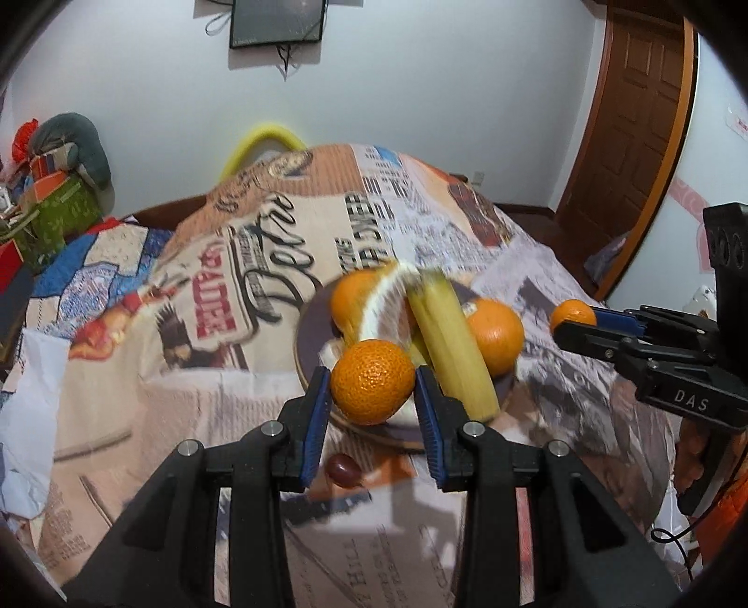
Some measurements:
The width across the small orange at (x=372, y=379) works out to 3.2 centimeters.
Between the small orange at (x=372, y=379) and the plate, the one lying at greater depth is the plate.
